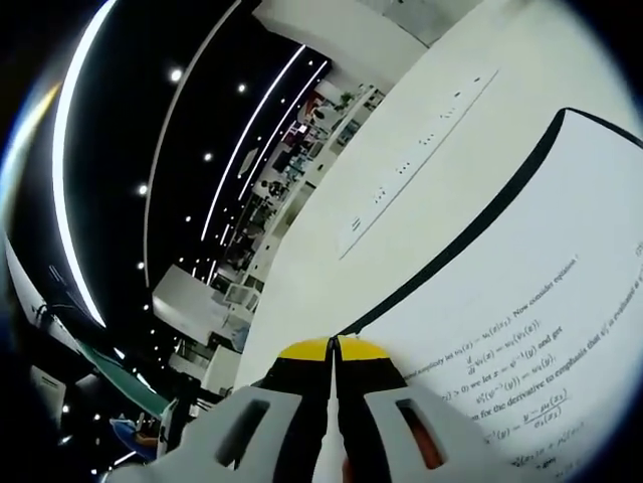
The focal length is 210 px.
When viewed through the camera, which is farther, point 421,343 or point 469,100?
point 469,100

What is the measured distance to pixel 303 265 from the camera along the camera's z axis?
373 millimetres

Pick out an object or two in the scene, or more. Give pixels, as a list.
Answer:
- printed page (542, 333)

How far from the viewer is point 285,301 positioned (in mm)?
356

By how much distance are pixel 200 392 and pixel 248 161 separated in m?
5.747

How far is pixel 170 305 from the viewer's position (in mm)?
3245

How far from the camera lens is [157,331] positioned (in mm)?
3697

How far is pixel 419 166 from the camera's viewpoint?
0.182m

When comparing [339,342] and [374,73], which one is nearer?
[339,342]

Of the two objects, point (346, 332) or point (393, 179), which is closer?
point (346, 332)

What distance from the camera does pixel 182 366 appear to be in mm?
3807

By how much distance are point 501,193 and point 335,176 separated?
0.518 meters

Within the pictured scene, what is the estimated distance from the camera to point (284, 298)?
14.73 inches

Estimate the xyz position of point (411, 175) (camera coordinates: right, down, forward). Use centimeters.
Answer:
(7.9, -6.8, 18.7)

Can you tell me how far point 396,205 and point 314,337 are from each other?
0.147 meters

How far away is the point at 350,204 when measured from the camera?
12.45 inches

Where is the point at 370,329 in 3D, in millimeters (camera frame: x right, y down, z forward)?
(25, 51, 121)

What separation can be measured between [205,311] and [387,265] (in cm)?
441.1
